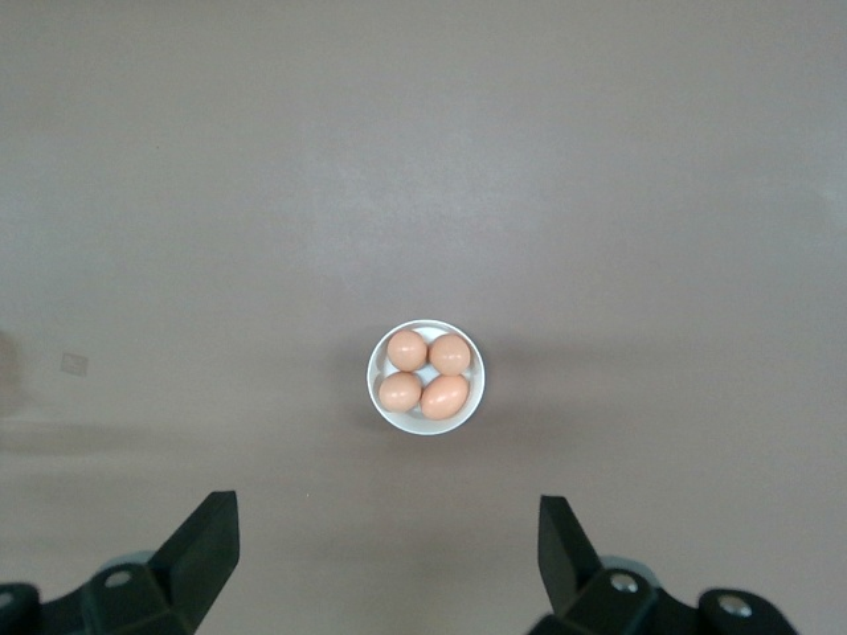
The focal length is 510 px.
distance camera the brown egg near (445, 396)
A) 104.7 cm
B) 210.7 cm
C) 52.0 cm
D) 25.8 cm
C
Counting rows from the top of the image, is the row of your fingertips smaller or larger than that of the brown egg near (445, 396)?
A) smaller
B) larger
B
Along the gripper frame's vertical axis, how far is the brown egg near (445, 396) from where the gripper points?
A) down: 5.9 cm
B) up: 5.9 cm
A
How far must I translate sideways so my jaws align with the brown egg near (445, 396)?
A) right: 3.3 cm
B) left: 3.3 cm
A
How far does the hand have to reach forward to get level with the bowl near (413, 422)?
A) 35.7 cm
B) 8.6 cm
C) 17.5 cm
A
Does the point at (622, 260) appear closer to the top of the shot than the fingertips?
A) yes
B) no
A
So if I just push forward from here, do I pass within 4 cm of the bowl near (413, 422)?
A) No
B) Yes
A
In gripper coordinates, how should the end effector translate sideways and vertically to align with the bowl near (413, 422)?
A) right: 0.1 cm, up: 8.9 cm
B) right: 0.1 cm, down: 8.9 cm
B
